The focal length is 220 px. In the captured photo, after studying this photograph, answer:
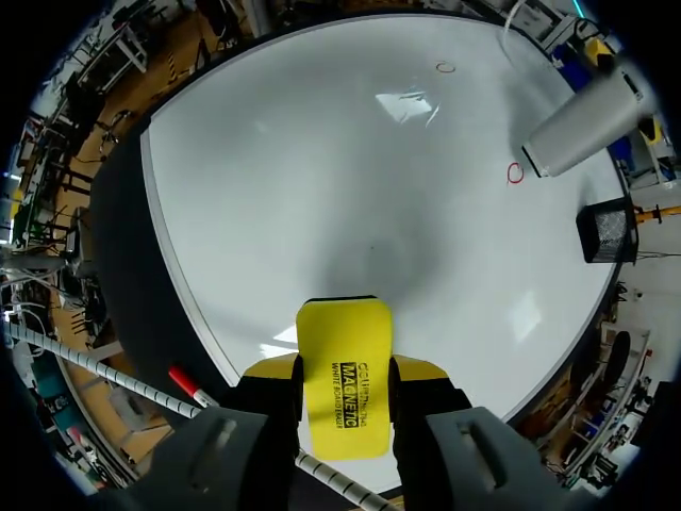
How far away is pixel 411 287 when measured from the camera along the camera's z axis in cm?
17.6

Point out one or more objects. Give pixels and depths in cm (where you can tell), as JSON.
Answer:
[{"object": "probe", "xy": [580, 127]}, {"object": "yellow eraser", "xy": [343, 375], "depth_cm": 9.9}]

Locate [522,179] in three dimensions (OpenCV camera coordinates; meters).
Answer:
(0.199, -0.092, 0.182)

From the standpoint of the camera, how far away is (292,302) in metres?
0.173

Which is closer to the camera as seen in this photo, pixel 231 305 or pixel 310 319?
pixel 310 319

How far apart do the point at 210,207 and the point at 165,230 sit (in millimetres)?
61

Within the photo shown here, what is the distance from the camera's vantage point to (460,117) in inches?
7.13

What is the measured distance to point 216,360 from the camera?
170mm

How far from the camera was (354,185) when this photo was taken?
0.577 ft

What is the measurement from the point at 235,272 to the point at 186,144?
0.157m

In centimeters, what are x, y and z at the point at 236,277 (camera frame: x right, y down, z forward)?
(-9.1, 1.4, 17.2)

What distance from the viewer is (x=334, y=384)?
0.098 metres

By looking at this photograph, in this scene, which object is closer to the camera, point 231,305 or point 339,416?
point 339,416

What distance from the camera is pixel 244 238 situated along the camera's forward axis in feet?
0.566

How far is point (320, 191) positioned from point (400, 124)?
4.01 inches

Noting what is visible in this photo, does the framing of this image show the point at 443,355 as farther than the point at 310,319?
Yes

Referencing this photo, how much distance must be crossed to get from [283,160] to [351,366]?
0.167m

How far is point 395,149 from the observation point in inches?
7.00
